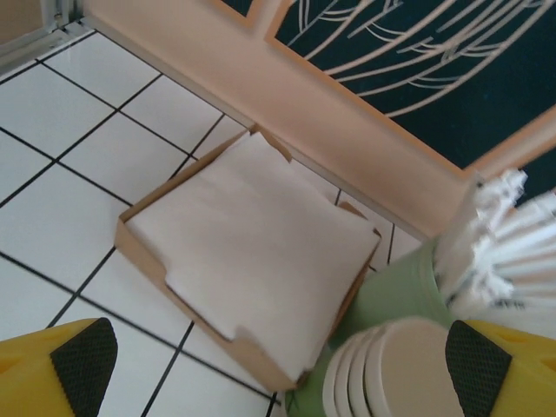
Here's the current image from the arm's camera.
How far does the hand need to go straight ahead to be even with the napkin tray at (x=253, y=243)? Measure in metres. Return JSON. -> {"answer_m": 0.225}
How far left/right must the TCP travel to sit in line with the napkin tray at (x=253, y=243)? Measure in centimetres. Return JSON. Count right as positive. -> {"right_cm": -2.6}
